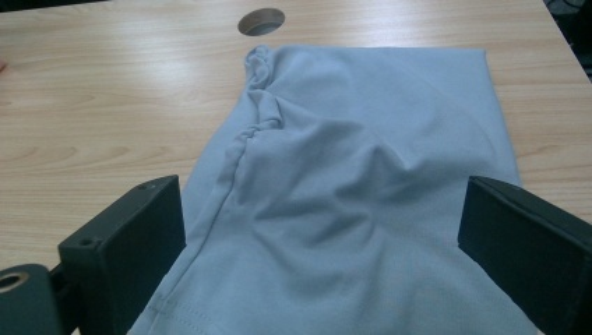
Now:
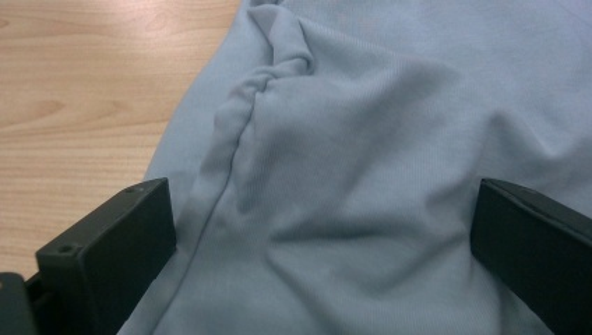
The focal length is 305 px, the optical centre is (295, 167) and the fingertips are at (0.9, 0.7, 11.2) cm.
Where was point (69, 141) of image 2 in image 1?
[132, 172]
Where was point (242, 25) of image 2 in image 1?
[244, 100]
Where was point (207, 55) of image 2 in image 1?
[223, 116]
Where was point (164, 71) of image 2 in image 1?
[195, 127]
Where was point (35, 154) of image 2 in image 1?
[111, 180]
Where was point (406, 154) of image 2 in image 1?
[326, 168]
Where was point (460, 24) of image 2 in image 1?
[373, 97]
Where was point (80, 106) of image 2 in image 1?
[139, 150]
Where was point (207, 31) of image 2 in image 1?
[224, 101]
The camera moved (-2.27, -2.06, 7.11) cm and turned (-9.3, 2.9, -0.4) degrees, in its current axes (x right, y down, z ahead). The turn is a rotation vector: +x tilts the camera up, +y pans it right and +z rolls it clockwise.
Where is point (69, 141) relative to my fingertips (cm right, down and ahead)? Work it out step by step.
Match in image 1: (132, 172)
Lens distortion: small
With the camera's turn undone = (132, 172) rotated by (9.3, -2.9, 0.4) degrees = (110, 120)
Disparity in x = 110 - 69 = 41 px
Pixels from centre = 110 - 295 = -185 px
Depth = (focal length * move right - pixels from centre * move ahead) / disparity = (305 * (-2.27) - (-185) * 7.11) / 41 = (-692.35 - (-1315.35)) / 41 = 623 / 41 = 15.2 cm
Right of the camera ~ -11.4 cm
Down from the camera ~ -1.3 cm
Offset = (right, down, depth) - fingertips = (-11.4, -1.3, 15.2) - (0.9, 0.7, 11.2) = (-12.3, -2.0, 4.0) cm
Would the fingertips close on that exact spot? no
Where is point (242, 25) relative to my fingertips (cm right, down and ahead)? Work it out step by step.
Match in image 1: (244, 100)
Lens distortion: small, but there's too little parallax to triangulate reliably
Depth ~ 11.7 cm
Right of the camera = (x - centre x) * depth / focal length = (242 - 295) * 11.7 / 305 = -2.0 cm
Down from the camera = (y - centre y) * depth / focal length = (25 - 167) * 11.7 / 305 = -5.4 cm
Offset = (right, down, depth) - fingertips = (-2.0, -5.4, 11.7) - (0.9, 0.7, 11.2) = (-2.9, -6.1, 0.5) cm
Would the fingertips close on that exact spot? no
